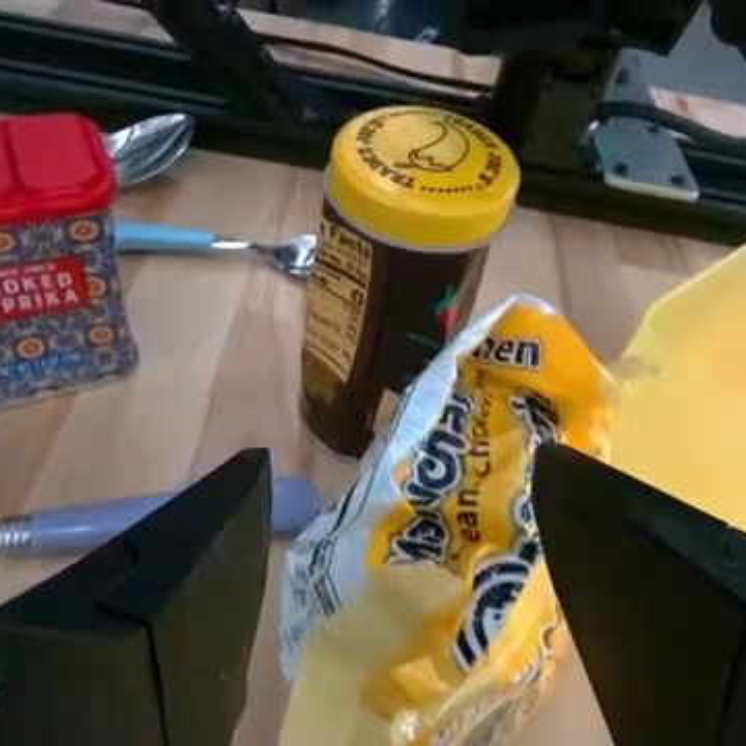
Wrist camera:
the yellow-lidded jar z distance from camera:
173 mm
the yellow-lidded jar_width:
46 mm
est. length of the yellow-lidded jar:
112 mm
